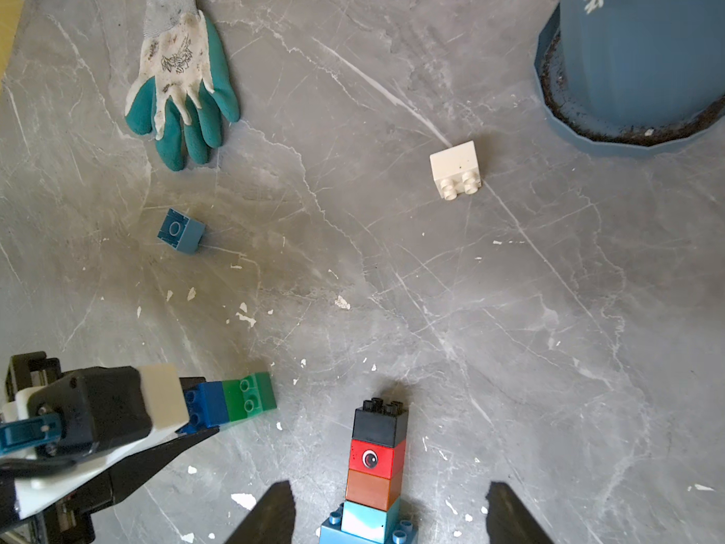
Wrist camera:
Is the arm lined up on the white brick at pixel [458, 169], give or take 0.04 m? -> No
Is the arm lined up on the black brick at pixel [379, 423], give or take 0.05 m? -> No
Is the arm lined up on the red brick at pixel [377, 455], give or take 0.049 m? -> No
teleop check: sideways distance from claw to the loose light blue brick at pixel [180, 231]? Reply in plain English. -> Probably 0.201 m to the left.
If we only count the gripper's forward direction, how far is the red brick at pixel [377, 455] from the fingertips? Reply in plain English. -> I'd say 0.108 m.
Report the distance the loose light blue brick at pixel [180, 231] lies ahead of the fingertips along the gripper's heading. Reply in plain English. -> 0.272 m along the approach axis.
